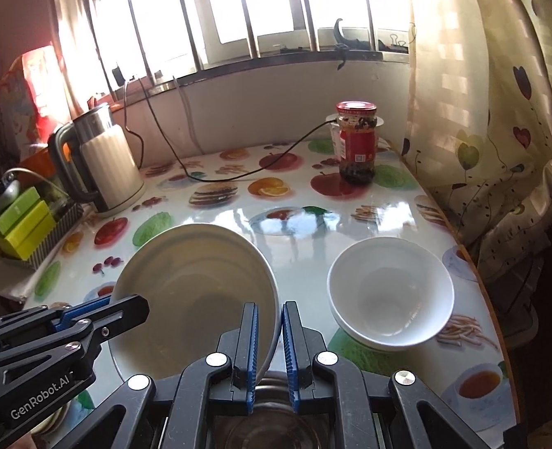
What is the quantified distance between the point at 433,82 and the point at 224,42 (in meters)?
0.509

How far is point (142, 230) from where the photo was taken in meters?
0.408

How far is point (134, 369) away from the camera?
0.115 meters

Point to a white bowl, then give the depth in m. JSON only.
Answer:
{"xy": [389, 293], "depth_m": 0.221}

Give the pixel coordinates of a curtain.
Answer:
(493,107)

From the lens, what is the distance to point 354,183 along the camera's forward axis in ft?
1.375

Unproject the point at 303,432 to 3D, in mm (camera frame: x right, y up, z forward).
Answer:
(23, -158, 143)

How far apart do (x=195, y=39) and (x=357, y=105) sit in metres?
0.435

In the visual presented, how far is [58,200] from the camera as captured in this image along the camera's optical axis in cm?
50.3

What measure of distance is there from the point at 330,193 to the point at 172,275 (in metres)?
0.310

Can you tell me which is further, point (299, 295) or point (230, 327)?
point (299, 295)

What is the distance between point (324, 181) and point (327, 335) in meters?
0.290

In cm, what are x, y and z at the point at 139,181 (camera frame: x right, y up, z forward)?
(-31.6, 10.4, 51.8)

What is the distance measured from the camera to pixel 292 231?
0.347 metres

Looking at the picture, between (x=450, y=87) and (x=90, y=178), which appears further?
(x=90, y=178)

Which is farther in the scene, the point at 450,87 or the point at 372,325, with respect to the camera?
the point at 450,87

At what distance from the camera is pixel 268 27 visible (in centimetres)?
50.7

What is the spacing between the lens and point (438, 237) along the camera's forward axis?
29.0 centimetres

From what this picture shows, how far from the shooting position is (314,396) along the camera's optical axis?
0.201 ft
